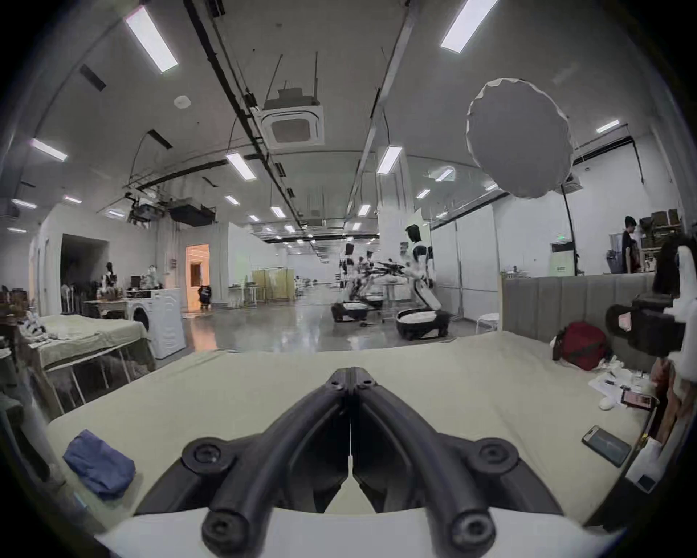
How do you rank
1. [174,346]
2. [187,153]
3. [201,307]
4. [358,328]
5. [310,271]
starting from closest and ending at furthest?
[174,346] → [358,328] → [187,153] → [201,307] → [310,271]

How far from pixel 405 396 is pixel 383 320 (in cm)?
336.2

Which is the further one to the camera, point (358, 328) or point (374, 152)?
point (374, 152)

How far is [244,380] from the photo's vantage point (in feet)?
2.356

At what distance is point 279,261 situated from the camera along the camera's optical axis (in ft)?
27.375

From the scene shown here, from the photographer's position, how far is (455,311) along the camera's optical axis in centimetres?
344.7

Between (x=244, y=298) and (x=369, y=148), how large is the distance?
6277mm

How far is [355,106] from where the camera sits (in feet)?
12.889

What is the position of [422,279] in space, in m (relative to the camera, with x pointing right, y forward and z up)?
(0.989, 2.650, -0.003)

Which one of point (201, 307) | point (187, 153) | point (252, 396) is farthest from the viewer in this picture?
point (201, 307)

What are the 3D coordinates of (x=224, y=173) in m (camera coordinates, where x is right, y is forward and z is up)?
(-4.613, 6.120, 3.933)

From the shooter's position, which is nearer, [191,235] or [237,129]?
[237,129]

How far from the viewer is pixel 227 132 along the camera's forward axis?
4.076m

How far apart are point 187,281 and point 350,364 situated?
7793 millimetres

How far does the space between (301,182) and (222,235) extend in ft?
12.130

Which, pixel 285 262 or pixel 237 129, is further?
pixel 285 262

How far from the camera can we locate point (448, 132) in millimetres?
4664

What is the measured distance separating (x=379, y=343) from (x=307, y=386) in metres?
2.078

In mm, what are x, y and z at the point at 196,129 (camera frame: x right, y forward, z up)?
(-4103, 3557, 4071)

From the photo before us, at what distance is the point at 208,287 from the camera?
6126mm

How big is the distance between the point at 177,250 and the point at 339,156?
22.360 feet

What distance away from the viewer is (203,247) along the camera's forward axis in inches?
247.91

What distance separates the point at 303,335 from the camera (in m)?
3.323
